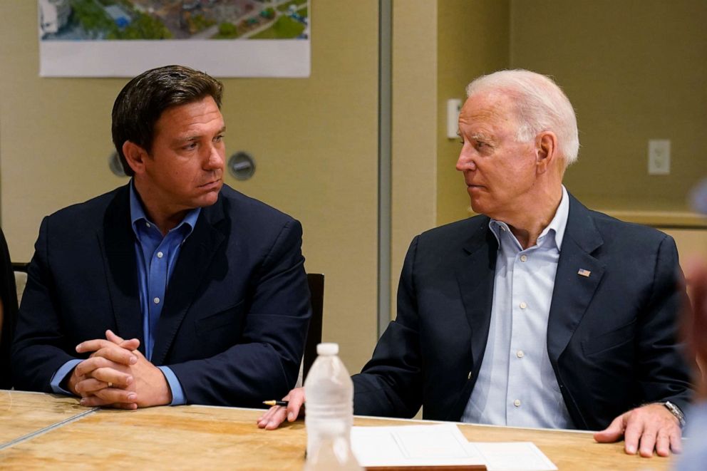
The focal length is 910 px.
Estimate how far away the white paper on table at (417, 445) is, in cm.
140.3
